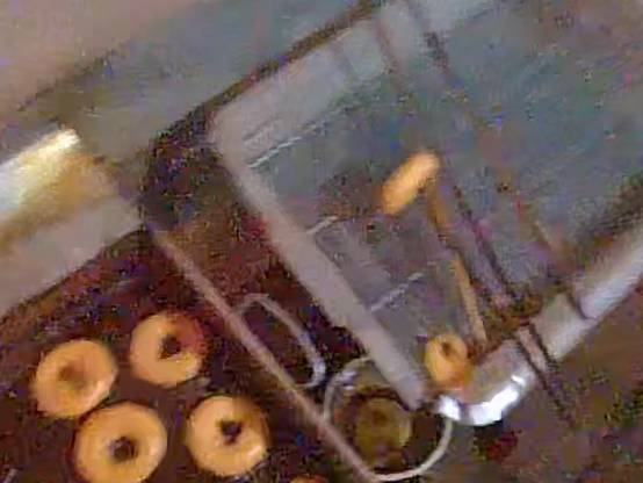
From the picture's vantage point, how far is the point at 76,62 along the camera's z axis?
776 mm

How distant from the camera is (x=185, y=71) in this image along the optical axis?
84.6cm

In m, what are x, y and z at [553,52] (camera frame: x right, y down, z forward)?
(0.290, -0.236, 0.856)

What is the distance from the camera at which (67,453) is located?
76.8cm

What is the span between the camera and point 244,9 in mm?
880

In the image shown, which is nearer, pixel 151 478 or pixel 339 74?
pixel 151 478

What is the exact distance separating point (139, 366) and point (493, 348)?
0.431 meters

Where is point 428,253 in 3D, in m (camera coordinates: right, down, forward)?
(0.140, 0.016, 0.890)

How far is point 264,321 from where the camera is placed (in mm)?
829

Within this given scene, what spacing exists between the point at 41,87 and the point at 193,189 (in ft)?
0.681

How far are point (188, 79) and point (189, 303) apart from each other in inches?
10.90

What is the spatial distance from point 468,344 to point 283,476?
10.94 inches

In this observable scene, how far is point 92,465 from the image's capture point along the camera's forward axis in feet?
2.536

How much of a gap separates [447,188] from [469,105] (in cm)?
11.1

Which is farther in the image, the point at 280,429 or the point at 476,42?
the point at 476,42

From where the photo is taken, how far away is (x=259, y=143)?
90.0 centimetres

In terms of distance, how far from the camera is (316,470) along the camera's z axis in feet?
2.494

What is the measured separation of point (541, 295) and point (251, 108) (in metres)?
0.438

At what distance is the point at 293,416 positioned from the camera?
79.2 centimetres

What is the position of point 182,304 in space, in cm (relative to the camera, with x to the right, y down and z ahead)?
(-16.9, 7.7, 83.0)
